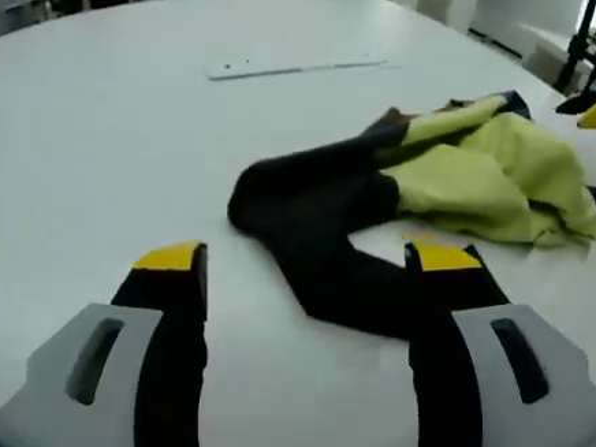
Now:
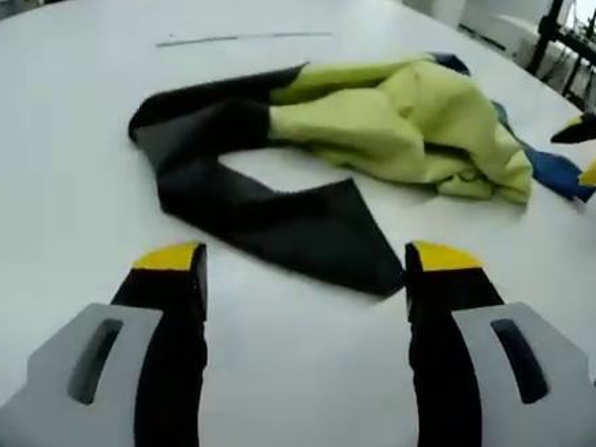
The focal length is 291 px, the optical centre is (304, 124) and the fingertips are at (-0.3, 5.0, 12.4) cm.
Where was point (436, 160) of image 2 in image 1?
[533, 217]
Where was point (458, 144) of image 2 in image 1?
[552, 201]
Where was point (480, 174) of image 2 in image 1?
[562, 224]
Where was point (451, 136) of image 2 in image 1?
[546, 194]
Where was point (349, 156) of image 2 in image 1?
[466, 222]
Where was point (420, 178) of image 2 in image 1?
[526, 238]
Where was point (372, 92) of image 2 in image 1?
[479, 154]
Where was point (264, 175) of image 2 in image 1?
[392, 254]
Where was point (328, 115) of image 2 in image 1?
[447, 184]
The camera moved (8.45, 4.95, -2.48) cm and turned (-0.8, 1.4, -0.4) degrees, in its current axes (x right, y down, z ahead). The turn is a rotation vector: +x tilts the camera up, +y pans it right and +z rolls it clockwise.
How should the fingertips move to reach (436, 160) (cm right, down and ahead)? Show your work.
Same point in image 1: (533, 217)
Lens distortion: too large to triangulate
Depth by eye ≈ 20.9 cm
Right of the camera ≈ 10.3 cm
Down from the camera ≈ 2.8 cm
Offset = (right, down, depth) − fingertips = (10.3, 2.8, 20.9) − (-0.3, 5.0, 12.4) = (10.6, -2.2, 8.5) cm
Would closing now pinch that exact spot? no
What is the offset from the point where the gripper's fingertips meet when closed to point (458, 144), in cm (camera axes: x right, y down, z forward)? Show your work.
Same point in image 1: (552, 201)
Lens distortion: too large to triangulate
Depth by eye ≈ 20.3 cm
Right of the camera ≈ 12.0 cm
Down from the camera ≈ 1.5 cm
Offset = (right, down, depth) − fingertips = (12.0, 1.5, 20.3) − (-0.3, 5.0, 12.4) = (12.3, -3.5, 7.9) cm
Would closing now pinch that exact spot? no
